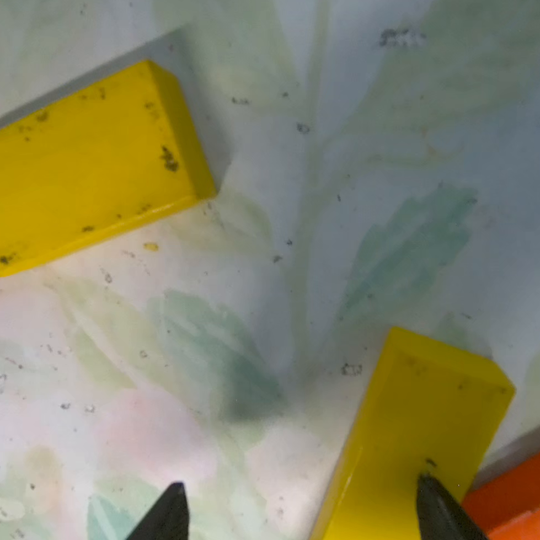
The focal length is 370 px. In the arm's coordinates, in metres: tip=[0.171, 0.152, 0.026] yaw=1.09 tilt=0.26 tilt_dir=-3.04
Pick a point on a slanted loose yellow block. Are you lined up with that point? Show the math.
Slanted loose yellow block: at (429, 397)
Spot straight below the gripper: (300, 446)
Gap right in the picture: about 0.033 m
Gap up in the picture: about 0.025 m
Picture right, in the arm's axes = (cos(yaw), sin(yaw)) = (cos(1.09), sin(1.09)) = (0.462, 0.887)
Picture up, in the arm's axes = (-sin(yaw), cos(yaw)) = (-0.887, 0.462)
Move = gap right * picture right + gap up * picture up = 0.033 * (0.462, 0.887) + 0.025 * (-0.887, 0.462) = (-0.007, 0.041) m
Goal = tip + move = (0.171, 0.152) + (-0.007, 0.041) = (0.164, 0.193) m
Distance to move = sqrt((-0.007)^2 + 0.041^2) = 0.042 m
Lined up (within 0.02 m)? 0.042 >= 0.02, so no
